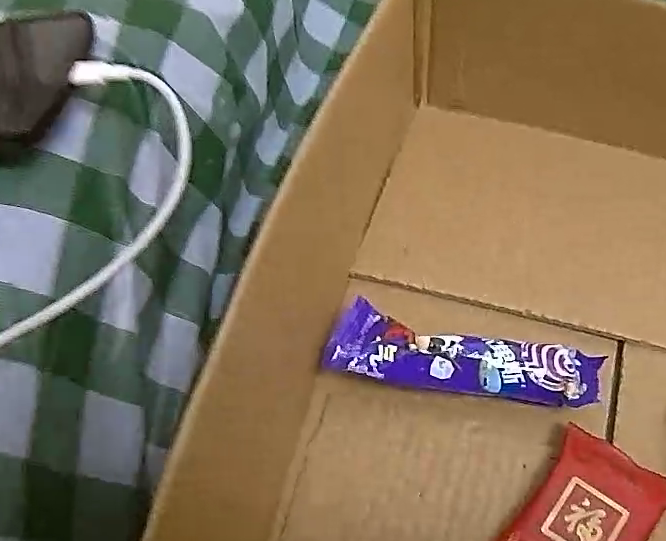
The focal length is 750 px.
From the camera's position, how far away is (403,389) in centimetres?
32.4

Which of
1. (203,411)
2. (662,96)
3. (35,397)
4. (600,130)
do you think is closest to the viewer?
(203,411)

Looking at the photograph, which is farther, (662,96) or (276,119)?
(276,119)

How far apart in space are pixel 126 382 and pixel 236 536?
0.079 meters

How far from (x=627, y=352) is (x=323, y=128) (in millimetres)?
174

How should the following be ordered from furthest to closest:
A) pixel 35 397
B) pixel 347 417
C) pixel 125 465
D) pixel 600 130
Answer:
pixel 600 130 > pixel 347 417 > pixel 125 465 > pixel 35 397

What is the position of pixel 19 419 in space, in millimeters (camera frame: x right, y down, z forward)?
(-108, 45, 235)

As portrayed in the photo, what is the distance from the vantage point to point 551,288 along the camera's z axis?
13.81 inches

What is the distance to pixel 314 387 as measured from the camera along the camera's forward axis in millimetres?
328

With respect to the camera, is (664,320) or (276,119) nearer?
(664,320)

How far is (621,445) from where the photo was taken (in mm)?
301

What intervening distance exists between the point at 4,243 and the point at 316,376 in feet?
0.485

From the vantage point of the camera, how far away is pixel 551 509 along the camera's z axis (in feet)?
0.893

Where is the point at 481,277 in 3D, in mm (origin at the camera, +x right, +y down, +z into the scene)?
(71, 3, 356)

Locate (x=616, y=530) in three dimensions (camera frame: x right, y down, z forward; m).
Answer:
(0.111, 0.102, 0.266)

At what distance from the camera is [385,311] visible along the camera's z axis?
0.351m

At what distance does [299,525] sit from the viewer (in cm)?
29.3

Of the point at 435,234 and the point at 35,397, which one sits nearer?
the point at 35,397

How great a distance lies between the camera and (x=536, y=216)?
37.8 cm

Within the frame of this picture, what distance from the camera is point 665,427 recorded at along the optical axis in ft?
0.995

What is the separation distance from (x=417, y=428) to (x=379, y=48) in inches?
6.88

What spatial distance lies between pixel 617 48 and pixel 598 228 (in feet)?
0.319

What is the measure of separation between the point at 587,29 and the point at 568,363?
0.575 feet
